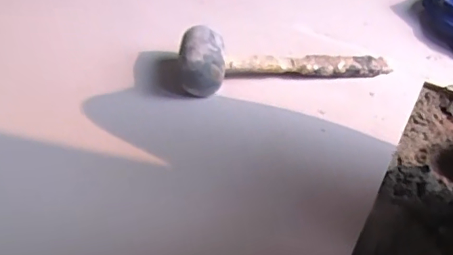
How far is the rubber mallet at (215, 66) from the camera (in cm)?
70.1
